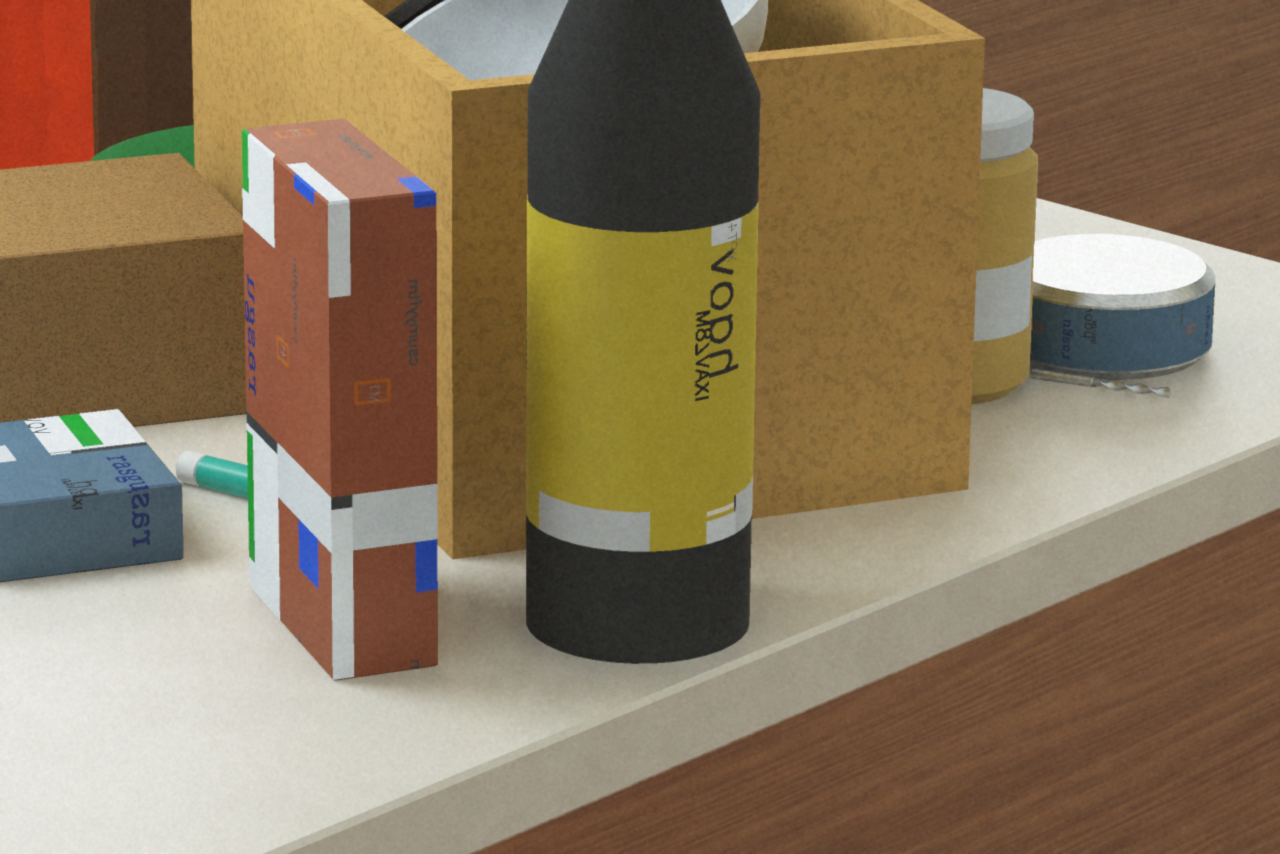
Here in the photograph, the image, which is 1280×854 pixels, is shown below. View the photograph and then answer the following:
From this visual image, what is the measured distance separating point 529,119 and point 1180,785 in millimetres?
2130

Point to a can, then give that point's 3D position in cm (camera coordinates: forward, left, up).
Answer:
(1119, 307), at (187.2, -18.5, 4.6)

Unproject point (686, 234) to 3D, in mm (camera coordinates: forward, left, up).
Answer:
(1563, -15, 62)

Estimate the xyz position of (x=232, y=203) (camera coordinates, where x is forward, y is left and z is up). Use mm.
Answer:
(1896, 159, 87)

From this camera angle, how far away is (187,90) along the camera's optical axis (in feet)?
12.840

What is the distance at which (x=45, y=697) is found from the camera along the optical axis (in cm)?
157.8

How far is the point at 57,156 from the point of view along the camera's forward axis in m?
3.031

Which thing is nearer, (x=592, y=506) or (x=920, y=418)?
(x=592, y=506)

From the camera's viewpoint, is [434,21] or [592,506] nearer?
[592,506]

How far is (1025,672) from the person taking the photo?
3833mm

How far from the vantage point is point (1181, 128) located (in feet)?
17.329

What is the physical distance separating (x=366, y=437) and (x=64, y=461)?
0.176 meters

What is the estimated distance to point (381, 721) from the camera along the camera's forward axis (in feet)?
5.128

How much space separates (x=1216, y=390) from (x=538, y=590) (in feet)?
1.202

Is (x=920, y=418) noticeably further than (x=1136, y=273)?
No

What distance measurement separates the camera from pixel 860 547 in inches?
67.46

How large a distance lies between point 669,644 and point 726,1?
0.305 metres

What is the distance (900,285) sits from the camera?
5.680 feet
